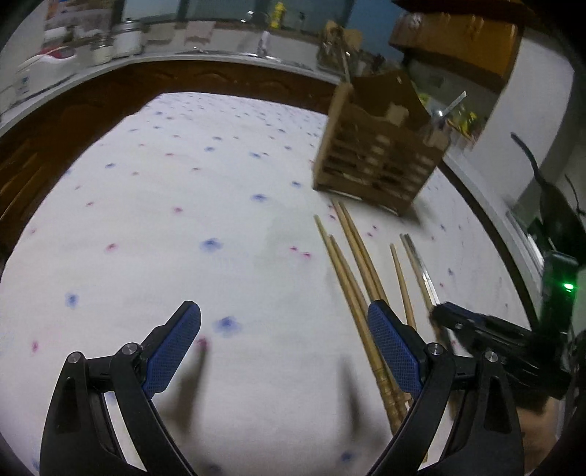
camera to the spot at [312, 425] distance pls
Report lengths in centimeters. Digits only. 11.0
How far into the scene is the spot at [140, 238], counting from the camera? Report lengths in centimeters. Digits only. 16.9
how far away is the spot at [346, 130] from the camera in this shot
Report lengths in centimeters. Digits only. 21.8
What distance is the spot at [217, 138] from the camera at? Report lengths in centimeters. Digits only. 31.0
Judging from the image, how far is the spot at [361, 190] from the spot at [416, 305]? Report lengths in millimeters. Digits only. 157
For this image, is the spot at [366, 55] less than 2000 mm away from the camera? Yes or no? yes
